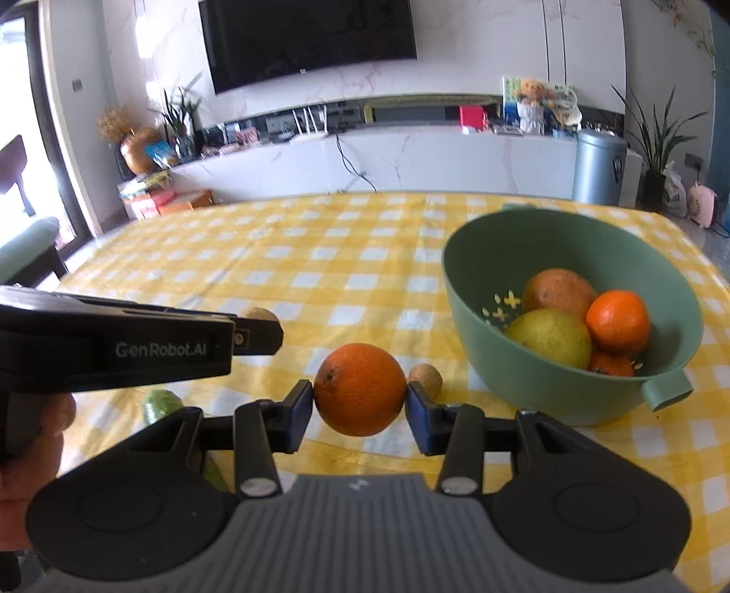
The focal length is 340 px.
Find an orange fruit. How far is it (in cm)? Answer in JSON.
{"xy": [617, 321], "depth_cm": 16.7}
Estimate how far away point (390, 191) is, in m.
1.702
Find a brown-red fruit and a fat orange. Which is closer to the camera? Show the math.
Brown-red fruit: at (559, 289), depth: about 21.7 cm
Fat orange: at (360, 389), depth: about 12.7 cm
Depths: 12.7 < 21.7
Answer: fat orange
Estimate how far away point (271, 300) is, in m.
0.348
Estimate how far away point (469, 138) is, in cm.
144.8
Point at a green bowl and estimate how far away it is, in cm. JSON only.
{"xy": [539, 378], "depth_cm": 15.1}
